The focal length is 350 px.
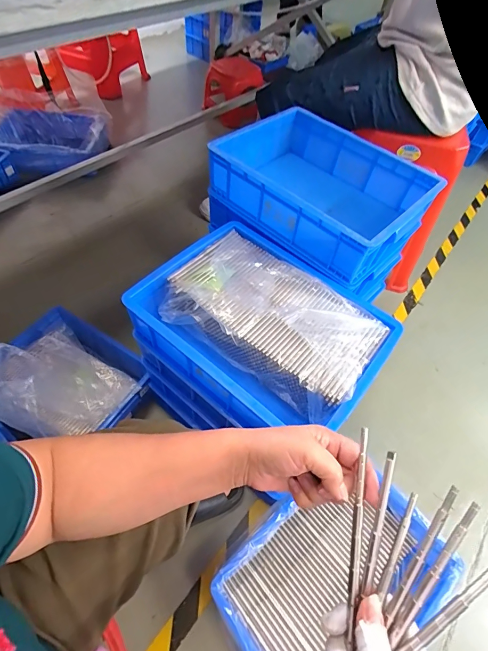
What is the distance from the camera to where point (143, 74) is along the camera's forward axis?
2.22 m

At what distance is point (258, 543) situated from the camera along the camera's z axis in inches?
26.58

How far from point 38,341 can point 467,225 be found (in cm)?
161.7

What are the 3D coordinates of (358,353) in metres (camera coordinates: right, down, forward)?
(0.192, 0.047, 0.584)

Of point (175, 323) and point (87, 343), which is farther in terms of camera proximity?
point (87, 343)

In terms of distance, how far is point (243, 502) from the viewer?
0.81 m

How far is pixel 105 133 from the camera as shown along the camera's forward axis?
4.672 feet

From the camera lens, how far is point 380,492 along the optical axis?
32.2 centimetres

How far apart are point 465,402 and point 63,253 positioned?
137.3cm

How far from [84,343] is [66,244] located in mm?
506

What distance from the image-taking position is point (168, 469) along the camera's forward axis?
1.092ft

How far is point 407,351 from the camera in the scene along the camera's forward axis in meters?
1.07

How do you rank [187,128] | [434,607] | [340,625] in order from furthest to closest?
[187,128] → [434,607] → [340,625]

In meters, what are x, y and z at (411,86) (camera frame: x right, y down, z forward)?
(0.386, -0.552, 0.805)

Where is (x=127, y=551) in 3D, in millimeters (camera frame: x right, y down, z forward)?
(-127, 246, 380)

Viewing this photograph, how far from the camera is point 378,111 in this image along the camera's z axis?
0.84 meters

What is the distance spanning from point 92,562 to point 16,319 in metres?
1.03

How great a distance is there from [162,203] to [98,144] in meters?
0.40

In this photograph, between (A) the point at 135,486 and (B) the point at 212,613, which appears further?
(B) the point at 212,613

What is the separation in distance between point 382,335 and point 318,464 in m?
0.35

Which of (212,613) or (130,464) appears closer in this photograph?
(130,464)

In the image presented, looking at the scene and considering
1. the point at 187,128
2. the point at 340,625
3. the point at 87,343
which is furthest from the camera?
the point at 187,128

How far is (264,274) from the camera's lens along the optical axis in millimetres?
658
